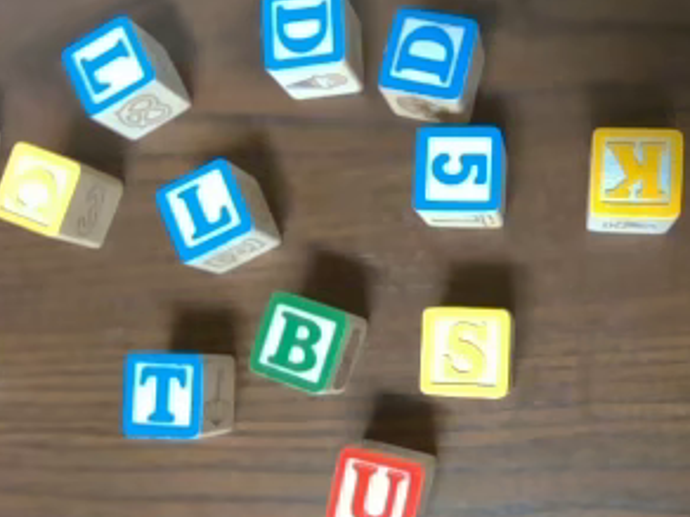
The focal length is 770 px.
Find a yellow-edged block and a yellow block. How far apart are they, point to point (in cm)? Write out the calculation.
Yellow-edged block: pixel (634, 154), depth ≈ 25.7 cm
Yellow block: pixel (466, 334), depth ≈ 26.2 cm
Gap in the image plane ≈ 8.2 cm
Depth gap = 26.2 − 25.7 = 0.5 cm
Straight-line distance = √(gap in the image plane² + depth gap²) = √(8.2² + 0.5²) = 8.2 cm
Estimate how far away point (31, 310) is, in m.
0.318
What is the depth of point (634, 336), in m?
0.284
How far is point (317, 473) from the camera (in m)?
0.297
